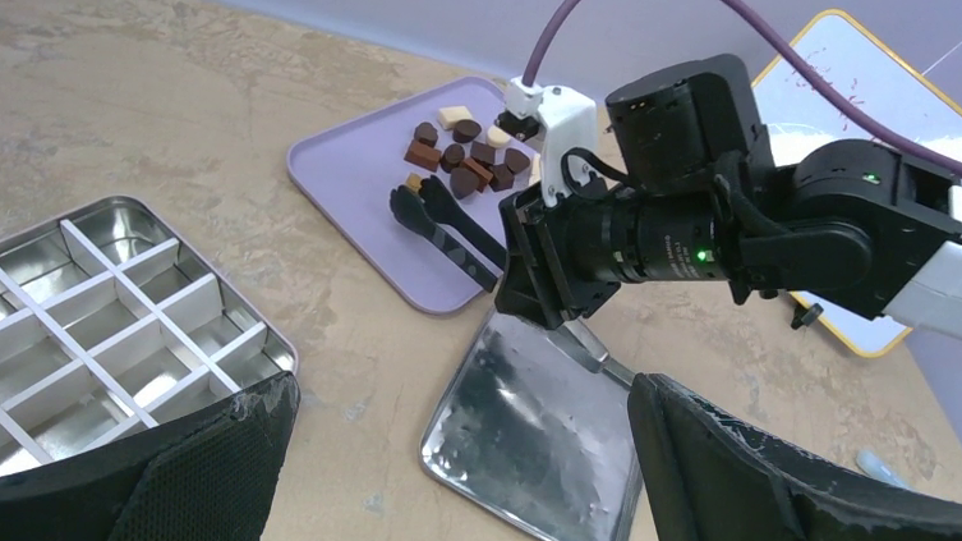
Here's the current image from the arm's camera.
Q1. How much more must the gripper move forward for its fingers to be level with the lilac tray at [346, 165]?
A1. 37.0 centimetres

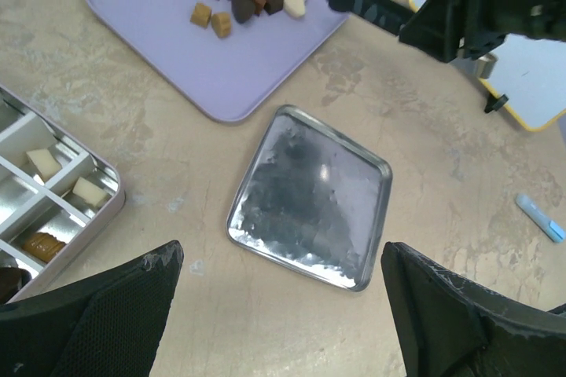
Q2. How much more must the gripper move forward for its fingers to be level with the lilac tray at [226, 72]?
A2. 30.2 centimetres

